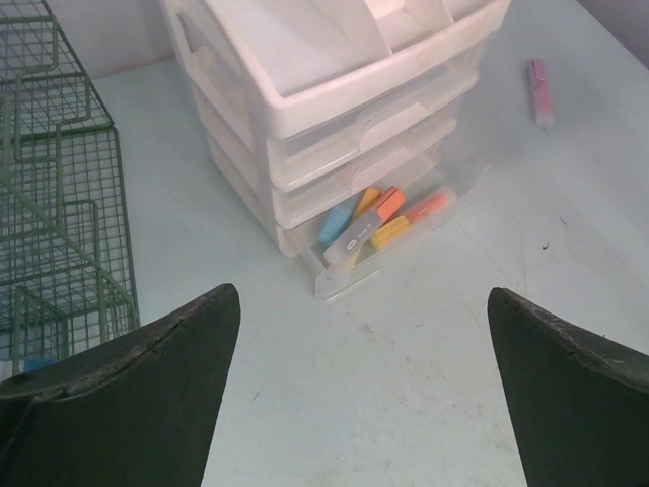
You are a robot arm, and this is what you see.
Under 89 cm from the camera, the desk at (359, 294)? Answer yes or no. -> Yes.
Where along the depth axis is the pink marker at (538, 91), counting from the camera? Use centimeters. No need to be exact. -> The z-distance from the camera to the pink marker at (538, 91) is 59 cm.
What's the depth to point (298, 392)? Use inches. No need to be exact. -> The camera sees point (298, 392) at a depth of 16 in.
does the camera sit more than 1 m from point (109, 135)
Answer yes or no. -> No.
